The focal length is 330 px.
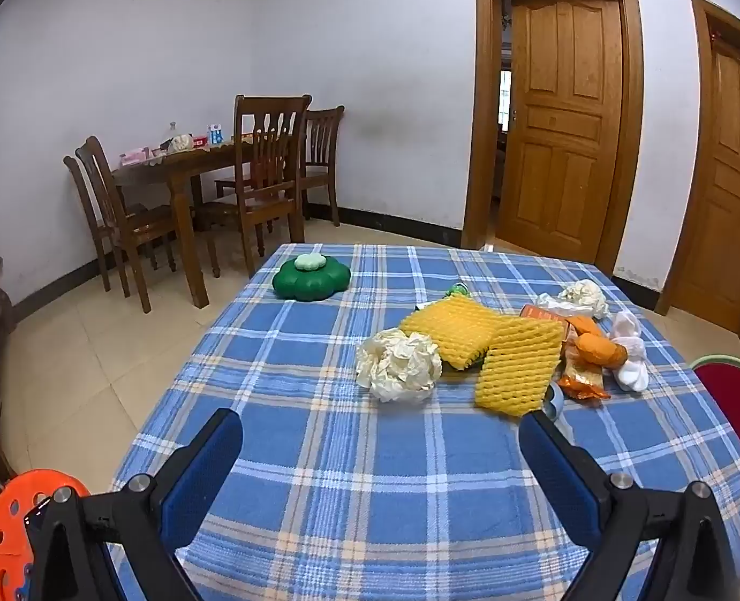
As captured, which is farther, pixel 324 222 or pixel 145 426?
pixel 324 222

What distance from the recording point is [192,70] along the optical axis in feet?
6.186

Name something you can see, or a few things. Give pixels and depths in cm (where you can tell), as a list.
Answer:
- crumpled white paper ball (398,364): 22.9 cm
- green flower-shaped box (311,279): 37.7 cm
- orange stool (13,541)
- blue plaid tablecloth (366,498): 17.4 cm

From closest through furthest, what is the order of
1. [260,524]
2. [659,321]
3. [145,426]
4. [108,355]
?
[260,524] < [145,426] < [108,355] < [659,321]

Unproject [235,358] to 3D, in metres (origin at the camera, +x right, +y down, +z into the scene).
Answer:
(-0.127, 0.054, 0.289)

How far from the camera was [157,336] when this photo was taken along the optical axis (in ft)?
4.092

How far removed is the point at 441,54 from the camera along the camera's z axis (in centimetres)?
155.1

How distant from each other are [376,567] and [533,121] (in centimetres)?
234.6

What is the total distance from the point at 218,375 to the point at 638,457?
0.361 metres

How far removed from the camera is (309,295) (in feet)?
1.221

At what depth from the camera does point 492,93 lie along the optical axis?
1.577 m

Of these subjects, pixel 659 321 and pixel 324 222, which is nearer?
pixel 659 321

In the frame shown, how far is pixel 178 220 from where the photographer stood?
1208mm

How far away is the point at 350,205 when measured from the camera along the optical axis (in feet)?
7.932

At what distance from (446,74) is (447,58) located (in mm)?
111

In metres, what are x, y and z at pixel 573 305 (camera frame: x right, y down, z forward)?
(0.224, 0.004, 0.315)

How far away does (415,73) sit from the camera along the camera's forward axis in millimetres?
1696

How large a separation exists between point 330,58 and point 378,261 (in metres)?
2.267
